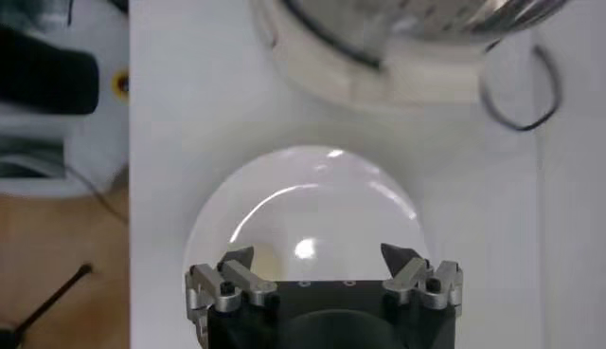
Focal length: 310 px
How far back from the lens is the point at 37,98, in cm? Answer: Around 73.1 cm.
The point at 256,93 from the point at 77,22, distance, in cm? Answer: Around 77.3 cm.
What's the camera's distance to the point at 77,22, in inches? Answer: Around 33.2 in.
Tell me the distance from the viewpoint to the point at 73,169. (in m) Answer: Around 0.817 m.
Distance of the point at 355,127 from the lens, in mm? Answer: Around 428 mm.
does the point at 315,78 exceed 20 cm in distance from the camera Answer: Yes.
